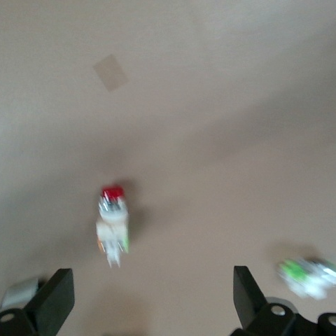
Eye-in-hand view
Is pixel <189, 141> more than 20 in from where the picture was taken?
No.
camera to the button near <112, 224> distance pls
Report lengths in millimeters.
288 mm.
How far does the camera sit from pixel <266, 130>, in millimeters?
302 mm.
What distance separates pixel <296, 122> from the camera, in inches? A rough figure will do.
12 in.
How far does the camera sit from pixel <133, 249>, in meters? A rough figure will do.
0.34 m.
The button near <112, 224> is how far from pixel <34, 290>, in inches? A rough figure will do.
5 in.
